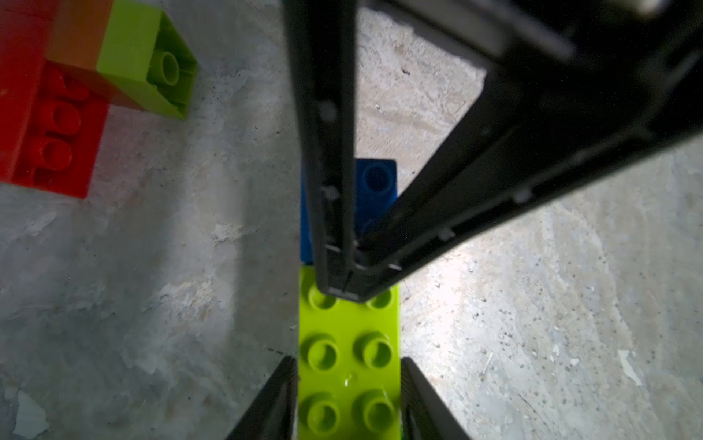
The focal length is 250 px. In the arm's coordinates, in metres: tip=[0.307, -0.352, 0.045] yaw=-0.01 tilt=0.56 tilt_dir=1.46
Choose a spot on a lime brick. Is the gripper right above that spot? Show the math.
Lime brick: at (350, 377)
Going straight down, the gripper lands at: (347, 364)
Error right in the picture ≈ 0.000 m
Error up in the picture ≈ 0.005 m (as if seen from straight overhead; perspective puts the point's pixel below the landing spot)
Picture right, in the arm's axes = (cos(yaw), sin(yaw)) = (cos(-0.01), sin(-0.01)) = (1.000, -0.010)
Picture up, in the arm's axes = (-sin(yaw), cos(yaw)) = (0.010, 1.000)
Move = error right * picture right + error up * picture up = 0.000 * (1.000, -0.010) + 0.005 * (0.010, 1.000) = (0.000, 0.005) m
Target = tip + move = (0.307, -0.352) + (0.000, 0.005) = (0.307, -0.347) m
Distance to move = sqrt(0.000^2 + 0.005^2) = 0.005 m
Lined up (within 0.02 m)? 0.005 < 0.02, so yes
